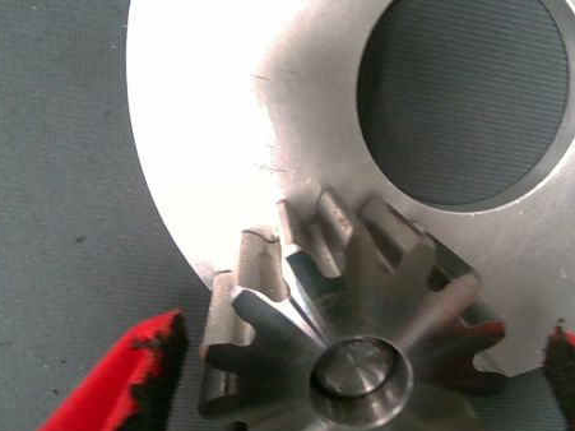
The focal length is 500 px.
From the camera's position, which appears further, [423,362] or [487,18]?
[487,18]

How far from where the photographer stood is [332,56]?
0.314 ft

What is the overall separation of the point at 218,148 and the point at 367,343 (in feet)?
0.152

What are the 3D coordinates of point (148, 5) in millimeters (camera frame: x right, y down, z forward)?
(-25, -37, 91)

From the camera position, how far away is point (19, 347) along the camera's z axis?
11.3cm

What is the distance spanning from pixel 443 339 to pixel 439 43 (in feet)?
0.202

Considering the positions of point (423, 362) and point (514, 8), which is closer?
point (423, 362)

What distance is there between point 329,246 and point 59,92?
0.062m

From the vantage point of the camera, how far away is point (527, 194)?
107 mm

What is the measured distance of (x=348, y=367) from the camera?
0.084 m

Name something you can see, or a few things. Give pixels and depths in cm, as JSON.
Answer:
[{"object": "larger gear", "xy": [349, 374], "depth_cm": 8.4}, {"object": "round metal plate", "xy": [235, 101], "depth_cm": 9.6}]

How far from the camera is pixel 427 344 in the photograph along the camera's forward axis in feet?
0.256

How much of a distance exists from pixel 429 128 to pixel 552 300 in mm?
51

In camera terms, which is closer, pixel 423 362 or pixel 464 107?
pixel 423 362

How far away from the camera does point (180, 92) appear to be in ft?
0.311

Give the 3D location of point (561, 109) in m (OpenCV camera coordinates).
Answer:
(0.062, -0.024, 0.109)

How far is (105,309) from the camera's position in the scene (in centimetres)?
11.2

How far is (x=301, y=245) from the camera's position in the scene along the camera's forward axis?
0.264 ft
